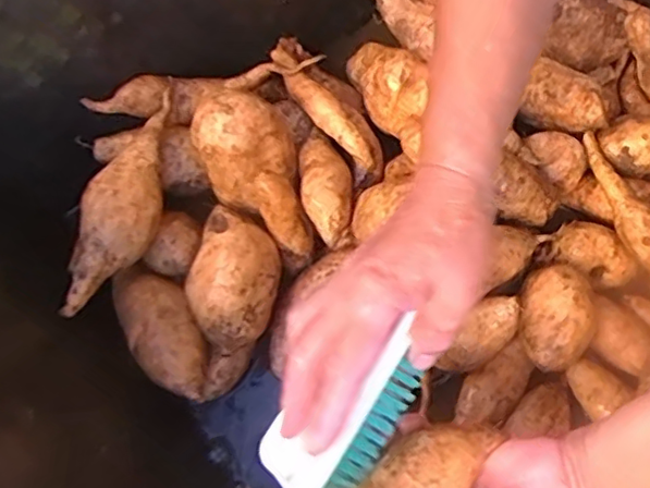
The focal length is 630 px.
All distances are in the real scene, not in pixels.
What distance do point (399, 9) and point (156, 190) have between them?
0.255m

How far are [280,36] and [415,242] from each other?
0.337 m

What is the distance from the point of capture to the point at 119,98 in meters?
0.496

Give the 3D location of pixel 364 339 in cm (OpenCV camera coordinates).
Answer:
(1.9, 4.5, 29.6)

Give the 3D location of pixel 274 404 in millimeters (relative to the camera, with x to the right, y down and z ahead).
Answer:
(-36, 122, 494)

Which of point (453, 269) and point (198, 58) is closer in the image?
point (453, 269)

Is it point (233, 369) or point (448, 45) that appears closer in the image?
point (448, 45)

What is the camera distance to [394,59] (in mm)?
500

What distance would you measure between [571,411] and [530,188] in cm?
16.5

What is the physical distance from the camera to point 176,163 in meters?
0.521

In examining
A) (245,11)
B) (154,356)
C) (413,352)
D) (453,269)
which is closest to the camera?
(453,269)

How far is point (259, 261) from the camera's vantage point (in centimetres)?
46.1

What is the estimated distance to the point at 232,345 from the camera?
0.460 metres

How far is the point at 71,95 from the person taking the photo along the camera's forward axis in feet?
1.669

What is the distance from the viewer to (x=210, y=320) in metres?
0.449

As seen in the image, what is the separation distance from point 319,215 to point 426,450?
0.190 meters

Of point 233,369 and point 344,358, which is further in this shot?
point 233,369

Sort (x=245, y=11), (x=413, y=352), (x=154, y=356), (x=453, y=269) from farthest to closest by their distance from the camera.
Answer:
1. (x=245, y=11)
2. (x=154, y=356)
3. (x=413, y=352)
4. (x=453, y=269)

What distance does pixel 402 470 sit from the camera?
327mm

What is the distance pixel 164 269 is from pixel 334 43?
26.7 cm

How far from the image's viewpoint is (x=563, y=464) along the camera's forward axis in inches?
12.30

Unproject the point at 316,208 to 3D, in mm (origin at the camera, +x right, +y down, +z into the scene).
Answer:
(-5, -26, 458)

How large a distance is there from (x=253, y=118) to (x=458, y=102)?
0.196 m
